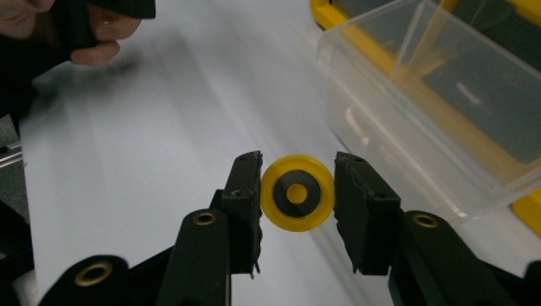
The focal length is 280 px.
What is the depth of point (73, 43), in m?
0.221
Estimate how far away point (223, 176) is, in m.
0.225
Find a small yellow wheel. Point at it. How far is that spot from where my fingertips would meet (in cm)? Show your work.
Where the fingertips would meet: pixel (291, 169), depth ≈ 11.2 cm
Small yellow wheel: pixel (297, 181), depth ≈ 8.7 cm
Ahead = object depth − fingertip depth = 8.7 − 11.2 = -2.5 cm
Right of the fingertips ≈ 0.0 cm
Down from the fingertips ≈ 0.3 cm
Straight-line distance = √(ahead² + right² + down²) = √((-2.5)² + 0.0² + 0.3²) = 2.5 cm
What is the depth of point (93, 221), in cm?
21.2
